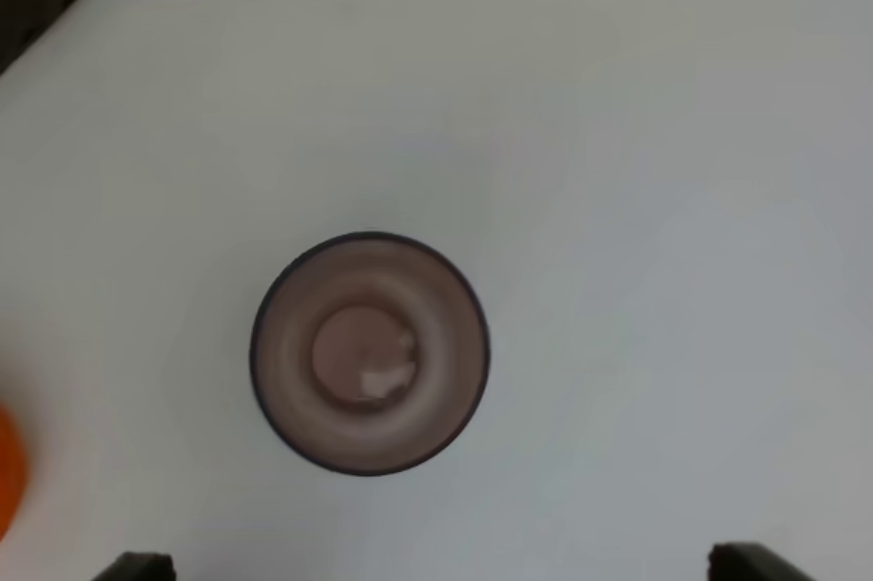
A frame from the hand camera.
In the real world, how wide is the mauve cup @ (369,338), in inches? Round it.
I'd say 3 inches.
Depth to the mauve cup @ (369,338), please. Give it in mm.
I'd estimate 353 millimetres.
